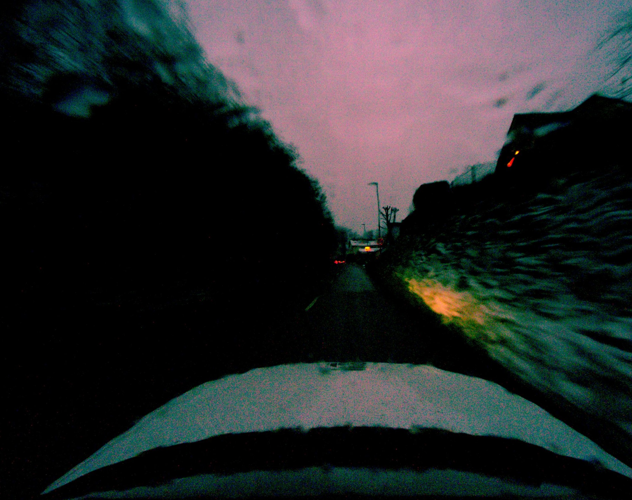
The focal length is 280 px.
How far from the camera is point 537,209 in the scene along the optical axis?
5.25m

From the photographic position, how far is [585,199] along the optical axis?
4291mm

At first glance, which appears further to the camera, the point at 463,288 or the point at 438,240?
the point at 438,240

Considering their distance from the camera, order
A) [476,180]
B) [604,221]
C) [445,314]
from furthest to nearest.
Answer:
[476,180]
[445,314]
[604,221]

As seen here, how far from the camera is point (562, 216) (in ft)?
14.7

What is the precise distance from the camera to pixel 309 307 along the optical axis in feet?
28.9

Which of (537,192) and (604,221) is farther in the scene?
(537,192)

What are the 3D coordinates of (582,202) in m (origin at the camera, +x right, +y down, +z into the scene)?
(4.51, -0.79, 4.30)

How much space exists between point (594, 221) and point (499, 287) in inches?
64.2

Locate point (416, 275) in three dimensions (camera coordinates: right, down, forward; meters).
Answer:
(3.23, 0.79, 8.48)

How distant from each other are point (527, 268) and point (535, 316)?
4.18 feet

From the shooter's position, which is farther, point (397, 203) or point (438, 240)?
point (397, 203)

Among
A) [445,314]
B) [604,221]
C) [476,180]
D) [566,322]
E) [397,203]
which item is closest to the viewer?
[566,322]

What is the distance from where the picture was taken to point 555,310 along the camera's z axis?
326 cm

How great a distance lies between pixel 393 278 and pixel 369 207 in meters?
13.0

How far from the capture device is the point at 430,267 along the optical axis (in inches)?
315

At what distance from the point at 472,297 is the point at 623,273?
2247 mm

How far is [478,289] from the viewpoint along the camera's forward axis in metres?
5.05

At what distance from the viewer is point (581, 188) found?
4522 millimetres

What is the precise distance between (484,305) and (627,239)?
199 centimetres

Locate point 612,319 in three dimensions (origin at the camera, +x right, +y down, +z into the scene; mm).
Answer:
(3102, 710, 2611)

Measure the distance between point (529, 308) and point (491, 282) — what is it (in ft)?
4.47

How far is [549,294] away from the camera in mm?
3529
